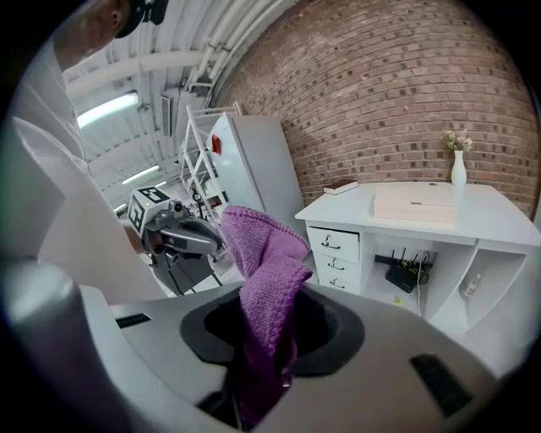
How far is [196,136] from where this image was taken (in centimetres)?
109.2

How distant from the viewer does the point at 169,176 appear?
361.4 cm

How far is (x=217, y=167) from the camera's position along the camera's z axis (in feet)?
3.84

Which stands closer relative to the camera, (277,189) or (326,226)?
(326,226)

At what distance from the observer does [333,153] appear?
951mm

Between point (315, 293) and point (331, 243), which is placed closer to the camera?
point (315, 293)

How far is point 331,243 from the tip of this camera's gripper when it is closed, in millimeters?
673

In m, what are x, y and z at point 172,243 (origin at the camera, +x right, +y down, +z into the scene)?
(-0.178, 0.046, 0.192)

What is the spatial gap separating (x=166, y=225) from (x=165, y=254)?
0.06 m

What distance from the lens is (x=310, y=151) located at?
3.582ft

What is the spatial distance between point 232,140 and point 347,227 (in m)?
0.94

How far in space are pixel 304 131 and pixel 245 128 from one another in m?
0.55

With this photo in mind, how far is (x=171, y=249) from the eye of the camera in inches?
8.28

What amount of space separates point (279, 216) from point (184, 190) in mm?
4318

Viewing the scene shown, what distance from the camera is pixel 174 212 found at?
0.724ft

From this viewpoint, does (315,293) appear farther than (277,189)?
No

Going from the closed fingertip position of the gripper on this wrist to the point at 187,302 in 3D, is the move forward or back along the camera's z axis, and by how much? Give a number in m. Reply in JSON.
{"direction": "back", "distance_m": 0.045}

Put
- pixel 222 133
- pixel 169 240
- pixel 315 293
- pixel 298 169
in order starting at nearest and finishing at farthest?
pixel 315 293 → pixel 169 240 → pixel 222 133 → pixel 298 169

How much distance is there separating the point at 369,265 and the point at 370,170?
727mm

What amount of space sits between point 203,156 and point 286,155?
859 mm

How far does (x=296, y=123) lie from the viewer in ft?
3.40

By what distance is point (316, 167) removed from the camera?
3.694ft

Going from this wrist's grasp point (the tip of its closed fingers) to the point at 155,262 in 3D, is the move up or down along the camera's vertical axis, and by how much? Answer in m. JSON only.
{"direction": "down", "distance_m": 0.040}

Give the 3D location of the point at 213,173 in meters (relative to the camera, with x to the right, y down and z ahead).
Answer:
(-0.620, -0.475, 1.254)

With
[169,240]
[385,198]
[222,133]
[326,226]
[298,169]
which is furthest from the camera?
[298,169]

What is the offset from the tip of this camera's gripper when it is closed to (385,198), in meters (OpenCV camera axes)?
(0.477, -0.135, 0.315)

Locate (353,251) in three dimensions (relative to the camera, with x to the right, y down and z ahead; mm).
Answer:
(433, 176, 591)
